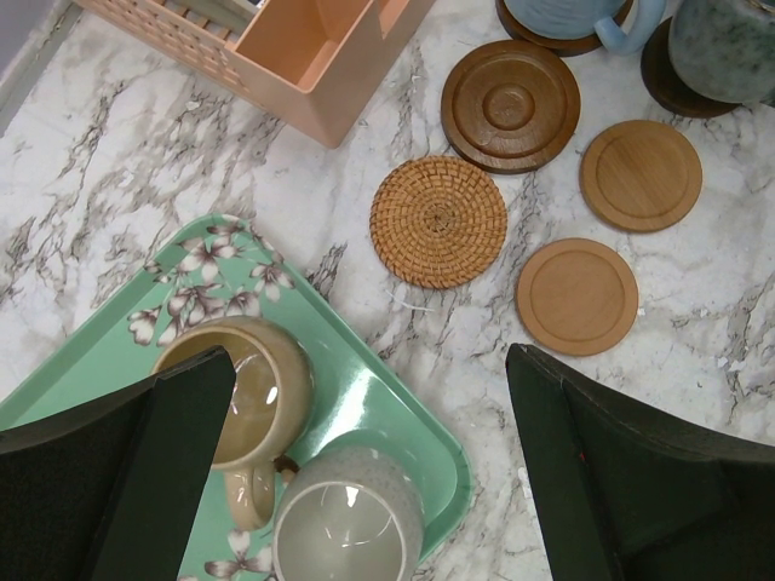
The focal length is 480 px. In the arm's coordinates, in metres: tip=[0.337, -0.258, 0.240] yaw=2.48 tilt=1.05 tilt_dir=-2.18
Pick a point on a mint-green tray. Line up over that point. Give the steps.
Mint-green tray: pixel (219, 269)
Where the gripper would land: (410, 368)
Gap right in the picture ≈ -0.153 m
Gap up in the picture ≈ 0.081 m
Picture right, in the arm's axes = (cos(yaw), sin(yaw)) = (cos(2.48), sin(2.48)) = (-0.789, 0.614)
Picture up, in the arm's axes = (-sin(yaw), cos(yaw)) = (-0.614, -0.789)
Move = gap right × picture right + gap up × picture up = -0.153 × (-0.789, 0.614) + 0.081 × (-0.614, -0.789) = (0.071, -0.158) m
Target = tip + move = (0.337, -0.258) + (0.071, -0.158) = (0.408, -0.416) m
Distance to move = √(0.071² + (-0.158)²) = 0.173 m
Lined up before the move (within 0.02 m)? 0.173 ≥ 0.02, so no
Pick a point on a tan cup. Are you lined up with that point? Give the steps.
Tan cup: pixel (279, 410)
Where the gripper would land: (410, 368)
Gap right in the picture ≈ -0.072 m
Gap up in the picture ≈ -0.025 m
Picture right, in the arm's axes = (cos(yaw), sin(yaw)) = (cos(2.48), sin(2.48)) = (-0.789, 0.614)
Picture up, in the arm's axes = (-sin(yaw), cos(yaw)) = (-0.614, -0.789)
Move = gap right × picture right + gap up × picture up = -0.072 × (-0.789, 0.614) + (-0.025) × (-0.614, -0.789) = (0.072, -0.024) m
Target = tip + move = (0.337, -0.258) + (0.072, -0.024) = (0.409, -0.282) m
Distance to move = √(0.072² + (-0.024)²) = 0.076 m
Lined up (within 0.02 m)? 0.076 ≥ 0.02, so no
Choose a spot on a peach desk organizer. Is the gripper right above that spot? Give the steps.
Peach desk organizer: pixel (310, 61)
Where the gripper would land: (410, 368)
Gap right in the picture ≈ -0.078 m
Gap up in the picture ≈ 0.257 m
Picture right, in the arm's axes = (cos(yaw), sin(yaw)) = (cos(2.48), sin(2.48)) = (-0.789, 0.614)
Picture up, in the arm's axes = (-sin(yaw), cos(yaw)) = (-0.614, -0.789)
Move = gap right × picture right + gap up × picture up = -0.078 × (-0.789, 0.614) + 0.257 × (-0.614, -0.789) = (-0.096, -0.251) m
Target = tip + move = (0.337, -0.258) + (-0.096, -0.251) = (0.241, -0.509) m
Distance to move = √((-0.096)² + (-0.251)²) = 0.269 m
Lined up (within 0.02 m)? 0.269 ≥ 0.02, so no
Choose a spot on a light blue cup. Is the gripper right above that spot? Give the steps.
Light blue cup: pixel (552, 18)
Where the gripper would land: (410, 368)
Gap right in the picture ≈ 0.115 m
Gap up in the picture ≈ 0.259 m
Picture right, in the arm's axes = (cos(yaw), sin(yaw)) = (cos(2.48), sin(2.48)) = (-0.789, 0.614)
Picture up, in the arm's axes = (-sin(yaw), cos(yaw)) = (-0.614, -0.789)
Move = gap right × picture right + gap up × picture up = 0.115 × (-0.789, 0.614) + 0.259 × (-0.614, -0.789) = (-0.250, -0.134) m
Target = tip + move = (0.337, -0.258) + (-0.250, -0.134) = (0.087, -0.392) m
Distance to move = √((-0.250)² + (-0.134)²) = 0.284 m
Lined up (within 0.02 m)? 0.284 ≥ 0.02, so no
